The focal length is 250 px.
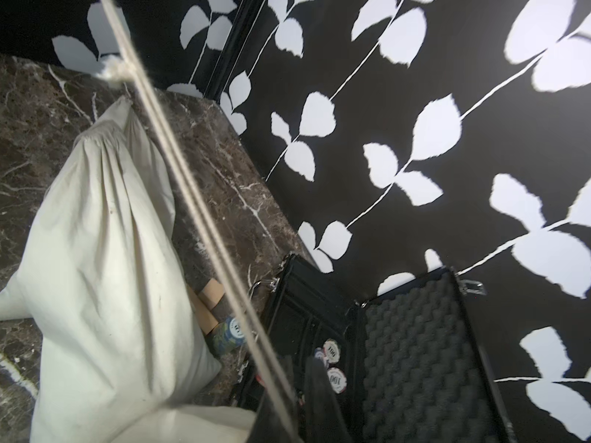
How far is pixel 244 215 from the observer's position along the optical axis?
54.5cm

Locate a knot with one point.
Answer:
(114, 71)

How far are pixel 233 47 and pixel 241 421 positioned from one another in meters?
0.754

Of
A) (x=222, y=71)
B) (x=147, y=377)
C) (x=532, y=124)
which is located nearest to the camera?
(x=147, y=377)

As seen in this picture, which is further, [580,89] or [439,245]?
[439,245]

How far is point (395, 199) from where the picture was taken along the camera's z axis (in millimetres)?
504

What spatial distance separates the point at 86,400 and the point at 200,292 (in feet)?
0.630

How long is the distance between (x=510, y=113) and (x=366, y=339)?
44.0 cm

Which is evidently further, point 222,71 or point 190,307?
point 222,71

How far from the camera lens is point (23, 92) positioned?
394 mm

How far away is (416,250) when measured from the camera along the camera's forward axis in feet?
1.628

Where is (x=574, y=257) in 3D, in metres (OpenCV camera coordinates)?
(0.413, 0.049, 0.363)

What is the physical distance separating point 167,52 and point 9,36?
26.2 cm

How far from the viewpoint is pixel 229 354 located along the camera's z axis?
370 mm

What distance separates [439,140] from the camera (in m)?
0.442

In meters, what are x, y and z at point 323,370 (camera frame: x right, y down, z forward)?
(0.009, 0.047, 0.083)

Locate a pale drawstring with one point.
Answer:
(191, 199)

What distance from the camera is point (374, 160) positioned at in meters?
0.517

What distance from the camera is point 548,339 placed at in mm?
395
